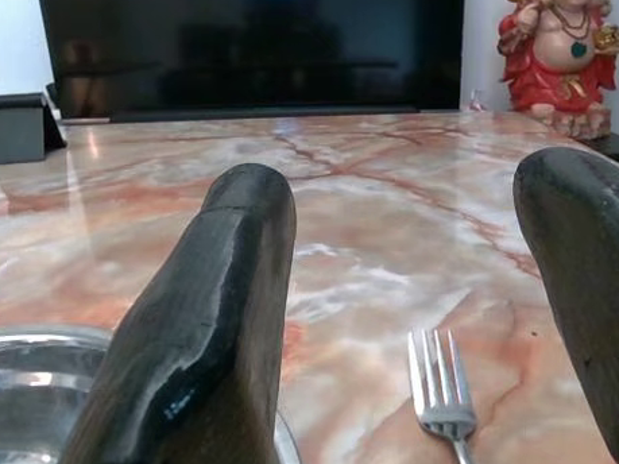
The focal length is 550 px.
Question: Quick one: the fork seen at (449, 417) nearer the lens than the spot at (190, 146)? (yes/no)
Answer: yes

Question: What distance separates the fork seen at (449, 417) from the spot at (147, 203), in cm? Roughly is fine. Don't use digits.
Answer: thirty-six centimetres

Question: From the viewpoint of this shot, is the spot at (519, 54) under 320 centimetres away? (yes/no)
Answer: yes

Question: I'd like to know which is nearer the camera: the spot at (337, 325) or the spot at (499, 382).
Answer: the spot at (499, 382)

